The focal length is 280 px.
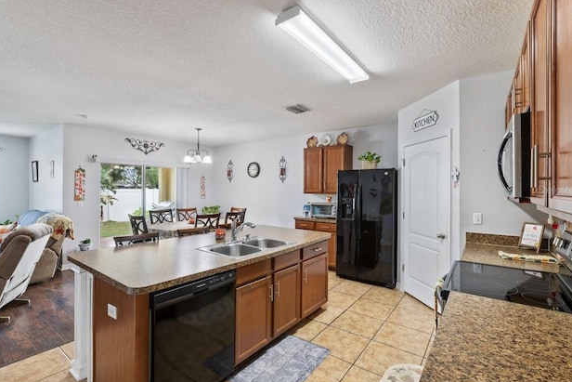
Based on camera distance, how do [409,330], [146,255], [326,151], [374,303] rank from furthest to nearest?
[326,151] > [374,303] > [409,330] > [146,255]

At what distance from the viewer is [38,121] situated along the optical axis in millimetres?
4623

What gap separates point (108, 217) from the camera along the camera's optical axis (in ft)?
18.5

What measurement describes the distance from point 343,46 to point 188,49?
124cm

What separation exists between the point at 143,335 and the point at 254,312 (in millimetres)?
914

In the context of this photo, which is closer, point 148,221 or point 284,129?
point 284,129

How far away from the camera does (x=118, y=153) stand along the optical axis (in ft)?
18.0

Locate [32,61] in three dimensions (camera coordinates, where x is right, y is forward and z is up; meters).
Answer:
(-2.24, 2.48, 1.14)

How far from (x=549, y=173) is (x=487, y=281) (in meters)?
0.92

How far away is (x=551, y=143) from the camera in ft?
3.23

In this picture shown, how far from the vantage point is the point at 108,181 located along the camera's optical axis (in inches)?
220

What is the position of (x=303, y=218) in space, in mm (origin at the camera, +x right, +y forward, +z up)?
(317, 5126, -510)

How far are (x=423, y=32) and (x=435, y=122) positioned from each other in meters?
1.46

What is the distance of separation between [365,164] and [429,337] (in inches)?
98.5

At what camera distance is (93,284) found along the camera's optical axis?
6.30ft

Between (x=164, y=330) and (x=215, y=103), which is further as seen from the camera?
(x=215, y=103)

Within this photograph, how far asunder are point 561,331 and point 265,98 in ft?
10.5

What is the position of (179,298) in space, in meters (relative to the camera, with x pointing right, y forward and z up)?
(-0.65, 1.71, -0.65)

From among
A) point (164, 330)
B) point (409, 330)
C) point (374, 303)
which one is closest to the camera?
point (164, 330)

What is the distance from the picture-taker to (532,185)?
47.6 inches

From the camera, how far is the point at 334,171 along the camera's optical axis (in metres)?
5.03

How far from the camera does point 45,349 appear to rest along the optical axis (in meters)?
2.52

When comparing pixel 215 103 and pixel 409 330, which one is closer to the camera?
pixel 409 330
